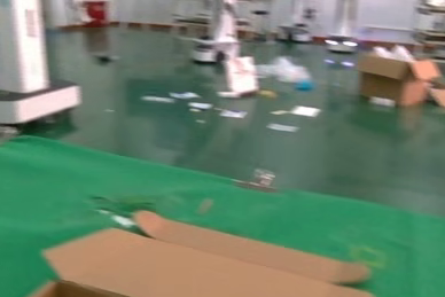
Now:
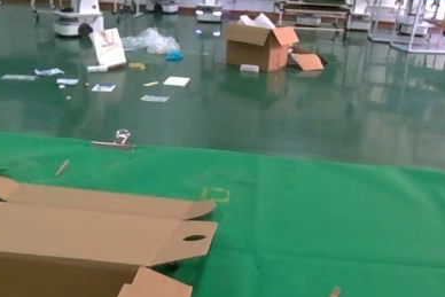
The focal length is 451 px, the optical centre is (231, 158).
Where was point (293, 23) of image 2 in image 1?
[431, 55]
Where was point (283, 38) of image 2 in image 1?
[421, 72]
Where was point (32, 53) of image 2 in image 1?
[170, 76]
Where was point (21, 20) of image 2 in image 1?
[164, 46]
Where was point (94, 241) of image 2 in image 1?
out of view
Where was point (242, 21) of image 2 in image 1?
[378, 53]
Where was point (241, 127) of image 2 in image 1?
[369, 164]
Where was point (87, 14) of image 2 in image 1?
[223, 42]
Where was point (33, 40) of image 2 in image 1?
[172, 65]
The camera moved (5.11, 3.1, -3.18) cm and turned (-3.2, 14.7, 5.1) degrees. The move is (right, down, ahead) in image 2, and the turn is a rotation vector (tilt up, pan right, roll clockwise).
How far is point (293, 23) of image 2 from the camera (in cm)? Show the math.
Match in image 1: (431, 55)
Lens distortion: small
Corrected for the turn = (431, 55) rotated by (3.2, -14.7, -5.1) degrees = (296, 25)
Shift in x = 296 - 293 = 3 px, too small to triangulate
Depth by eye ≈ 557.0 cm
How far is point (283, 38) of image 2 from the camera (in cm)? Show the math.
Match in image 1: (421, 72)
Lens distortion: small
Corrected for the turn = (421, 72) rotated by (3.2, -14.7, -5.1) degrees = (288, 42)
Shift in x = 288 - 283 = 5 px, too small to triangulate
Depth by eye ≈ 407.0 cm
